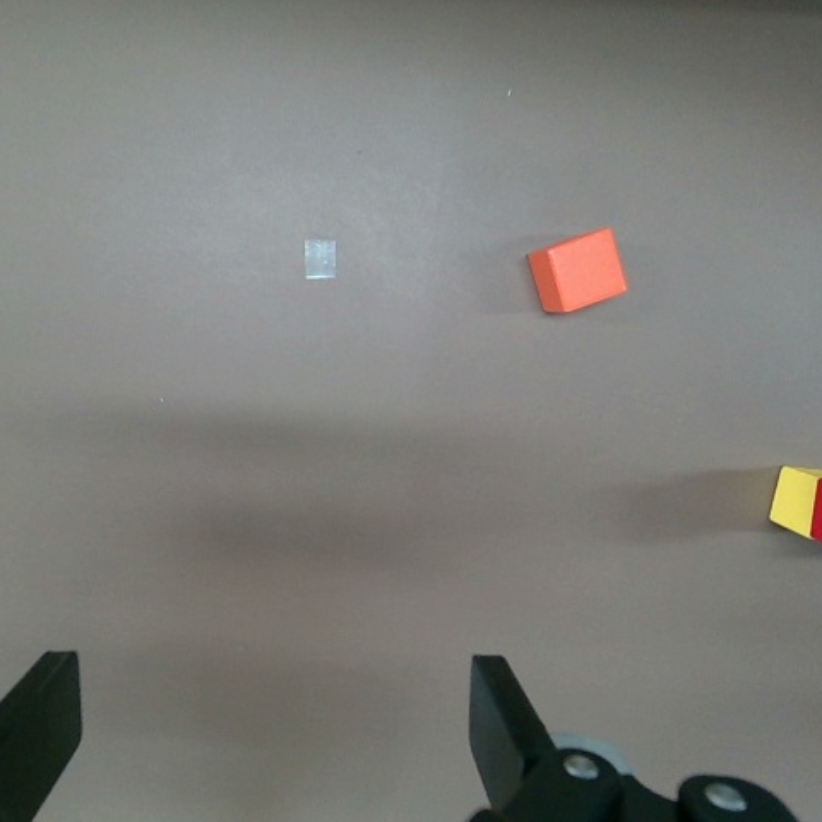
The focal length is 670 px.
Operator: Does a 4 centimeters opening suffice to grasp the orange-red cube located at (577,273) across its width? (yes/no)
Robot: no
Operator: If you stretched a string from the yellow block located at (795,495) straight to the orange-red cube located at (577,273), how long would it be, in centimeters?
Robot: ~27 centimeters
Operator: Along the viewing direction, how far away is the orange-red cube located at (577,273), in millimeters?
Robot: ~490 millimeters
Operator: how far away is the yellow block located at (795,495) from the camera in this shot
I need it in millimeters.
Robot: ~543 millimeters
